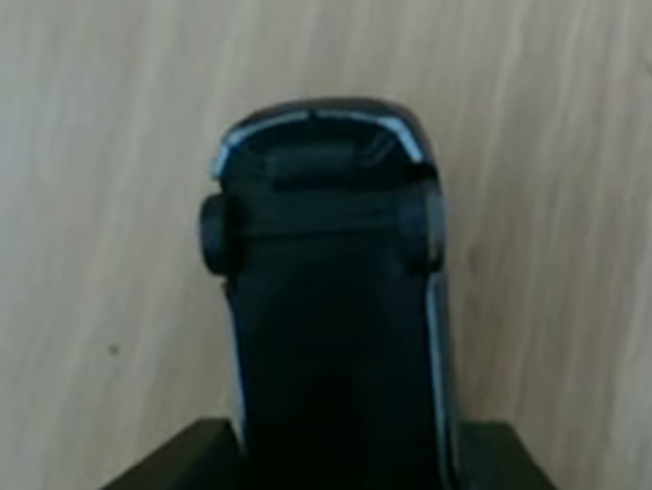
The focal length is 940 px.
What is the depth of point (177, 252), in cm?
13.7
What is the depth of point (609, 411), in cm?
13.2
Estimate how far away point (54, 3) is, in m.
0.14
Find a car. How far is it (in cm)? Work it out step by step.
Location: (324, 317)
Opposite edges: (238, 372), (450, 360)
Apparent size = √((450 - 238)² + (372 - 360)²) = 212 px
Actual size ≈ 2.5 cm
Distance = focal length × actual size / apparent size = 940 × 2.5 / 212 = 11.1 cm
